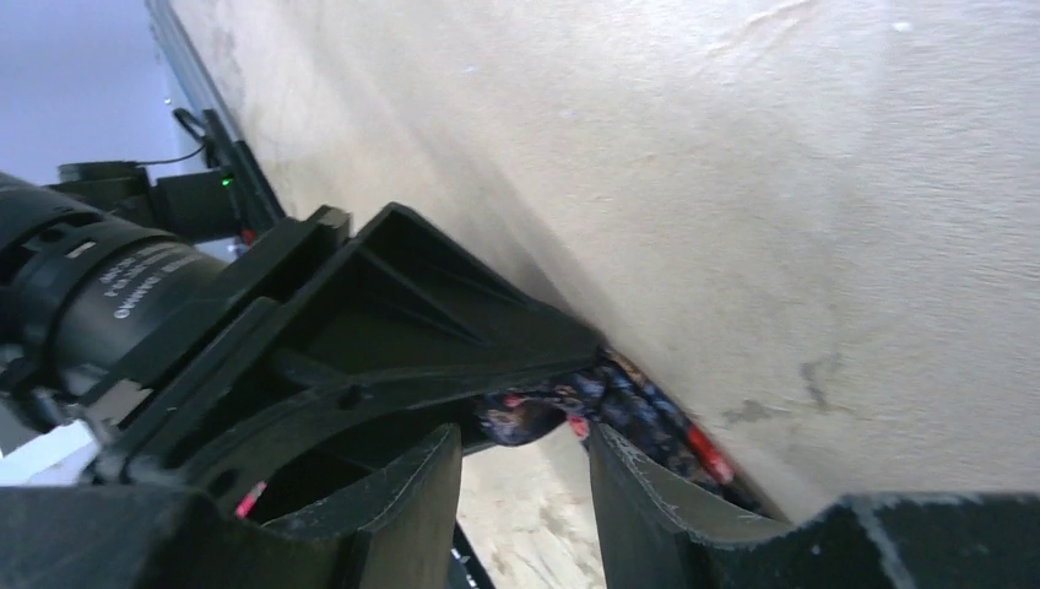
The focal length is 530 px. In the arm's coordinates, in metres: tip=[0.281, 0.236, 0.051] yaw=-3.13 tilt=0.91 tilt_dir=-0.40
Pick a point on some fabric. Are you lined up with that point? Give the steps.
Fabric: at (608, 395)
Going straight down, the gripper lands at: (621, 378)
Gap right in the picture ≈ -0.004 m
Gap up in the picture ≈ -0.008 m
Picture right, in the arm's axes = (cos(yaw), sin(yaw)) = (cos(-3.13), sin(-3.13)) = (-1.000, -0.012)
Picture up, in the arm's axes = (-sin(yaw), cos(yaw)) = (0.012, -1.000)
Move = gap right × picture right + gap up × picture up = -0.004 × (-1.000, -0.012) + (-0.008) × (0.012, -1.000) = (0.004, 0.008) m
Target = tip + move = (0.281, 0.236) + (0.004, 0.008) = (0.285, 0.244) m
Distance to move = √(0.004² + 0.008²) = 0.009 m
Lined up (within 0.02 m)? 0.009 < 0.02, so yes
